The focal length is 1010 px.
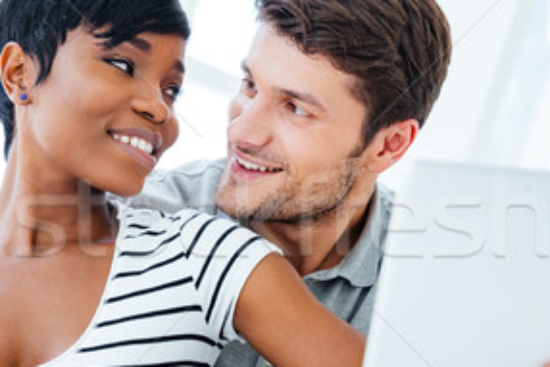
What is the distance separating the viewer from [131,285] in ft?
3.80

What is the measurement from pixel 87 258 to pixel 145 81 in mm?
229

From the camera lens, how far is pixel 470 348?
0.67 metres

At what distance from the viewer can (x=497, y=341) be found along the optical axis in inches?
26.7

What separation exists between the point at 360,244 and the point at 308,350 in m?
0.42

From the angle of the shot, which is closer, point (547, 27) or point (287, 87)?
point (287, 87)

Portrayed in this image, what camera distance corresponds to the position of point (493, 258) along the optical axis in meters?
0.67

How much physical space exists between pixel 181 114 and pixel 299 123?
44.9 inches

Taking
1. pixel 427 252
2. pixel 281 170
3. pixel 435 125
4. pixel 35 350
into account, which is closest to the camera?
pixel 427 252

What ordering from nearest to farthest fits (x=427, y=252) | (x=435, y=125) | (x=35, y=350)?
(x=427, y=252) < (x=35, y=350) < (x=435, y=125)

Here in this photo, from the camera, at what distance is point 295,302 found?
3.68 ft

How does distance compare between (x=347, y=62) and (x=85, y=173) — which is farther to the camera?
(x=347, y=62)

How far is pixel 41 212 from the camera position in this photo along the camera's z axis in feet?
4.10

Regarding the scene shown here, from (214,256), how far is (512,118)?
3.11 metres

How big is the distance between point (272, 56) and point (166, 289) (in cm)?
53

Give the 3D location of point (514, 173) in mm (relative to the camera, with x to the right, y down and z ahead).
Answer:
(157, -6, 666)

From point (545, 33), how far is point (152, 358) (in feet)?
10.6

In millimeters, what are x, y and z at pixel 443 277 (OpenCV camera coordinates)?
(110, 62, 660)

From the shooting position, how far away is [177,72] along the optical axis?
1.32m

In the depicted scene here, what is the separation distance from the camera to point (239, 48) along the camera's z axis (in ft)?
9.08

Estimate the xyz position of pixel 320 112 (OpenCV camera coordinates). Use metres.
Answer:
(0.07, -0.11, 1.57)

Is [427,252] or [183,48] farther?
[183,48]

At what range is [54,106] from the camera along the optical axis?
4.06 feet
